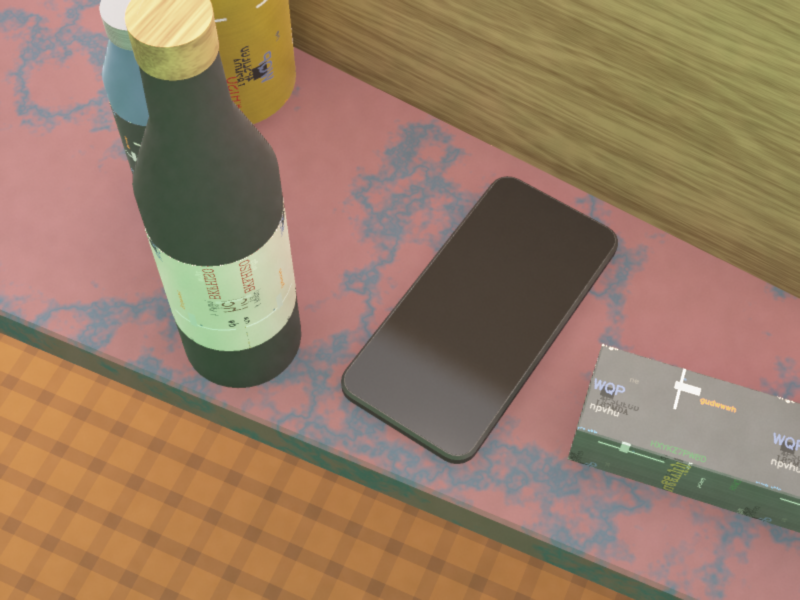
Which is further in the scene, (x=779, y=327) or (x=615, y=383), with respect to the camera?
(x=779, y=327)

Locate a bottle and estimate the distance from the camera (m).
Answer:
(211, 202), 0.463 m

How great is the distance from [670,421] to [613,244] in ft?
0.39

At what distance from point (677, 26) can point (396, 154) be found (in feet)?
0.63

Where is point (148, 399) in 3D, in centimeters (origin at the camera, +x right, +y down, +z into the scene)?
(-28.2, 11.2, 133.5)

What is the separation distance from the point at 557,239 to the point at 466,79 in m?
0.10

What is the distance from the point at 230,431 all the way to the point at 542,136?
765 mm

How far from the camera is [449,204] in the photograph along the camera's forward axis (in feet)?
2.13

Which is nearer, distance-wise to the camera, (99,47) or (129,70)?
(129,70)

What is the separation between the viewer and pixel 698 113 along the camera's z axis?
55.7 centimetres

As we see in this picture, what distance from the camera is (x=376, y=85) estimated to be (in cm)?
68.7

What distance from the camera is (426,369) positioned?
1.932 ft

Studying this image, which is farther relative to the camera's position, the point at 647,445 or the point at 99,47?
the point at 99,47

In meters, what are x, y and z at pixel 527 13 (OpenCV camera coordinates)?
(0.061, -0.137, 0.571)

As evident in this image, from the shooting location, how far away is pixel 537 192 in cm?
64.3

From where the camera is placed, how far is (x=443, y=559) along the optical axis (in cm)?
124.4

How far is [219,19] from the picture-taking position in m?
0.59

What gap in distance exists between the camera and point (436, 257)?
62.2cm
